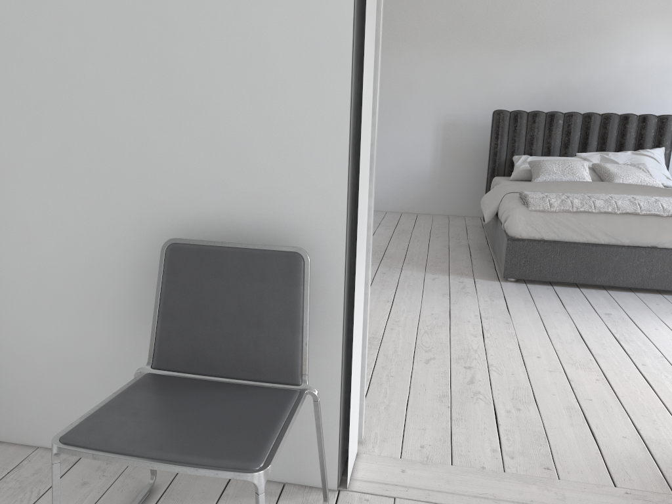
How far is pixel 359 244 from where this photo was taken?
169 centimetres

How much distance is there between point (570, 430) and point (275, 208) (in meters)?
1.44

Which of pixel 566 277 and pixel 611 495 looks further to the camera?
pixel 566 277

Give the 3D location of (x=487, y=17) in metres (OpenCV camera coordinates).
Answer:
(1.55, -2.39, 5.98)

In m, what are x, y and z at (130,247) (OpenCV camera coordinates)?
(-0.62, -0.01, 1.75)

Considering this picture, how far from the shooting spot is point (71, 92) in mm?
1669

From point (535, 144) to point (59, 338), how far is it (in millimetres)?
4942

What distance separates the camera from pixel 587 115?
5560 millimetres

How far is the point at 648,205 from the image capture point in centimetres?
383

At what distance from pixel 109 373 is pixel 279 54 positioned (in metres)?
1.13

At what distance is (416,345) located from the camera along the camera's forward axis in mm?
2931

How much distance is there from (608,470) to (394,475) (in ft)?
2.41

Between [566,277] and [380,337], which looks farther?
[566,277]

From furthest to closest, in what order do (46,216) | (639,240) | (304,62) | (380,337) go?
(639,240) > (380,337) > (46,216) > (304,62)

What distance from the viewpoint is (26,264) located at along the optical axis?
1829 mm

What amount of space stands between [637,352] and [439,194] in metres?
3.76

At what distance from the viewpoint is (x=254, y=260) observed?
1550mm

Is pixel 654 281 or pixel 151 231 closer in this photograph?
pixel 151 231

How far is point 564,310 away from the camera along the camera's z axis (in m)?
3.51

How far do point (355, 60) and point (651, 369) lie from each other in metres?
2.15

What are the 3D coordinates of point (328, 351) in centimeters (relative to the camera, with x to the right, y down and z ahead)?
(-2, 30, 171)

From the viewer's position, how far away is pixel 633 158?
213 inches

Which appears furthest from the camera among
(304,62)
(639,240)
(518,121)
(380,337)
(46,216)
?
(518,121)
